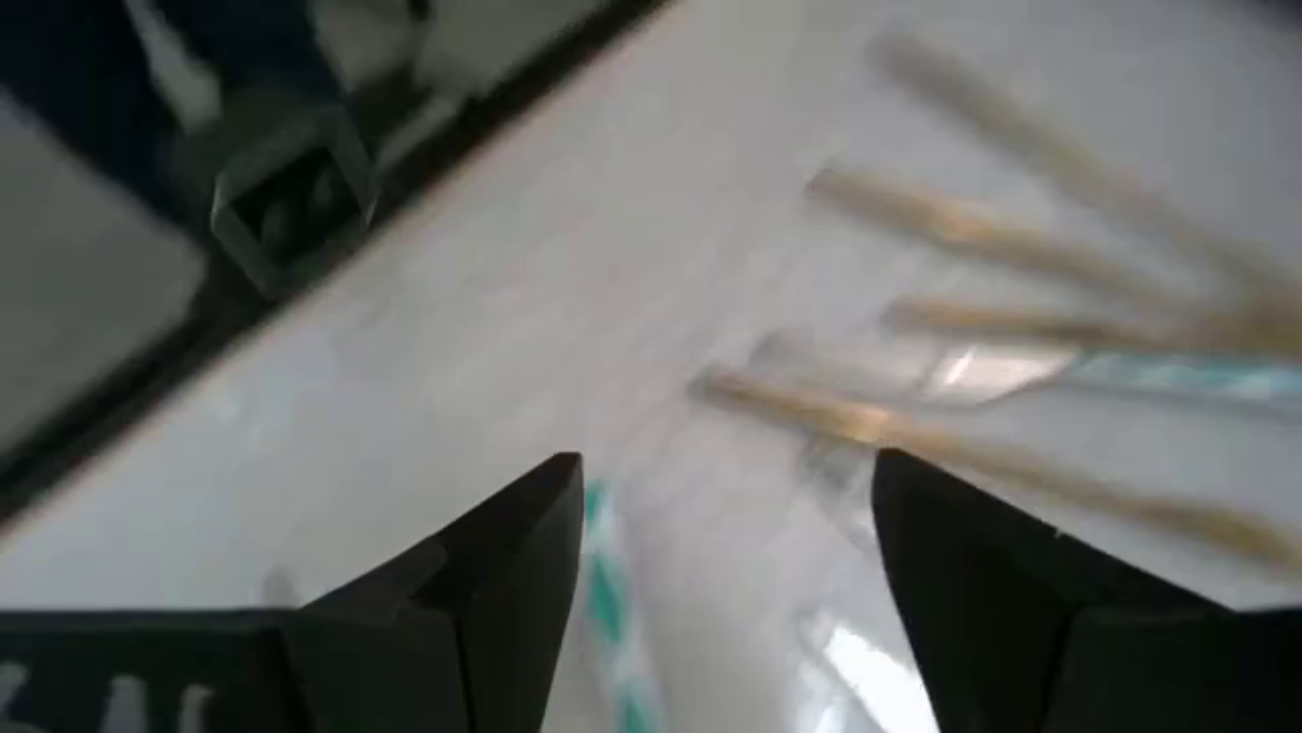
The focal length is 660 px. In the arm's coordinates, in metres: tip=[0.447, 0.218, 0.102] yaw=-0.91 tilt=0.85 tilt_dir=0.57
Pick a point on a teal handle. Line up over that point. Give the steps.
Teal handle: pixel (607, 609)
Where the gripper would land: (655, 592)
Gap right in the picture ≈ -0.014 m
Gap up in the picture ≈ -0.005 m
Picture right, in the arm's axes = (cos(yaw), sin(yaw)) = (cos(-0.91), sin(-0.91)) = (0.614, -0.790)
Picture up, in the arm's axes = (-sin(yaw), cos(yaw)) = (0.790, 0.614)
Move = gap right * picture right + gap up * picture up = -0.014 * (0.614, -0.790) + (-0.005) * (0.790, 0.614) = (-0.013, 0.008) m
New position = tip + move = (0.447, 0.218) + (-0.013, 0.008) = (0.434, 0.226) m
Length of the move = sqrt((-0.013)^2 + 0.008^2) = 0.015 m
Lined up already (within 0.02 m)? 0.015 < 0.02, so yes
